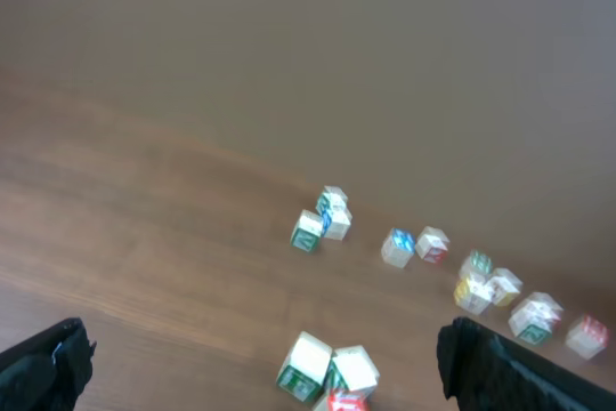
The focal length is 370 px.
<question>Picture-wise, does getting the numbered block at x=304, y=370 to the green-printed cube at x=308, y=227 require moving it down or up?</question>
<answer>Up.</answer>
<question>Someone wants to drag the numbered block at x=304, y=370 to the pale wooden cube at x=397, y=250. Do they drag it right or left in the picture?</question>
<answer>Right.</answer>
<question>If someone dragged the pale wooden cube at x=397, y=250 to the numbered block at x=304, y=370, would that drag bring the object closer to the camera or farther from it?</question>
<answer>Closer.</answer>
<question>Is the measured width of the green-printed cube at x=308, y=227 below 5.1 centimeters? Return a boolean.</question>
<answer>True</answer>
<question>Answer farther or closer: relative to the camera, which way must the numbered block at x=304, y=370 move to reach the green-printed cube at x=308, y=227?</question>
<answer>Farther.</answer>
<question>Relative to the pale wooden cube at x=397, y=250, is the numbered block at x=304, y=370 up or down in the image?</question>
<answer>Down.</answer>
